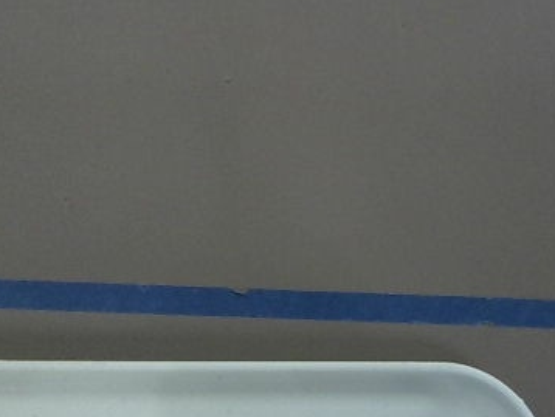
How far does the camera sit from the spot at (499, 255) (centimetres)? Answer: Around 24.8 centimetres.
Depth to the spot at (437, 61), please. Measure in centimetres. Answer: I'd say 26.1 centimetres.
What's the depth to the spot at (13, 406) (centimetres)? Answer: Its depth is about 24.6 centimetres.
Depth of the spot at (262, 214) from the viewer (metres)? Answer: 0.256 metres, roughly.
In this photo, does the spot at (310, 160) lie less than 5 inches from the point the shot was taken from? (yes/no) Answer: No
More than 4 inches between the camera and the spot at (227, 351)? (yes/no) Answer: Yes
